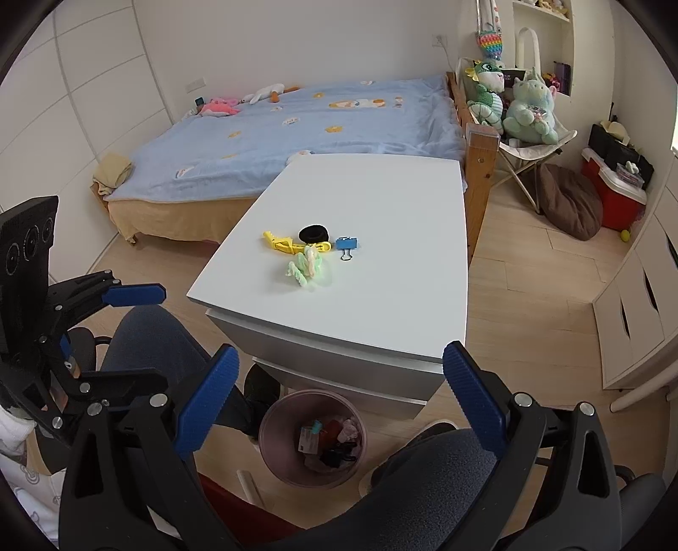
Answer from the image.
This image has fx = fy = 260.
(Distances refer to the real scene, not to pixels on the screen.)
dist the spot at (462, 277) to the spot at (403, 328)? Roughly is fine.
9cm
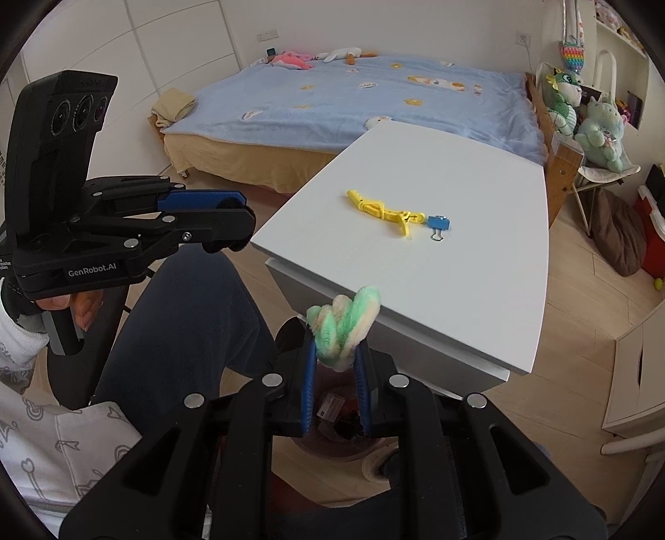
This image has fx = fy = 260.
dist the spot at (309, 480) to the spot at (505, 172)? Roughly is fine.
80cm
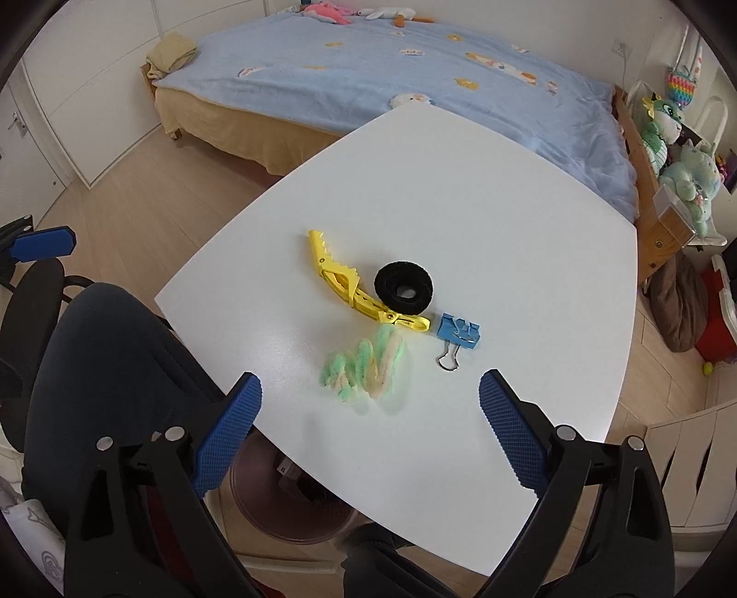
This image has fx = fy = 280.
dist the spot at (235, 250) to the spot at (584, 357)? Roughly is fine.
28cm
